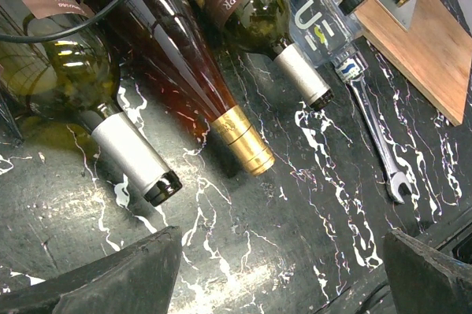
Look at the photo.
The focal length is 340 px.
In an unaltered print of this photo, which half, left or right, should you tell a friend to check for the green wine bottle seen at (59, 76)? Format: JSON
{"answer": "left"}

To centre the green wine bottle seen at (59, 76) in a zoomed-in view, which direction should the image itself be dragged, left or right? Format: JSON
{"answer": "right"}

